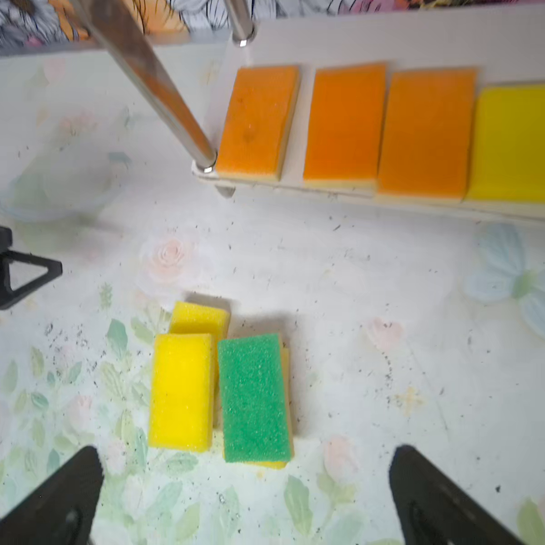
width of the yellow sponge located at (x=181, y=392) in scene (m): 0.074
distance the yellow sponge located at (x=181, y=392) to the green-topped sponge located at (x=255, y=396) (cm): 8.2
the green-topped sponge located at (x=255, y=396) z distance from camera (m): 0.315
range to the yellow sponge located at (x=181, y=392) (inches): 13.2
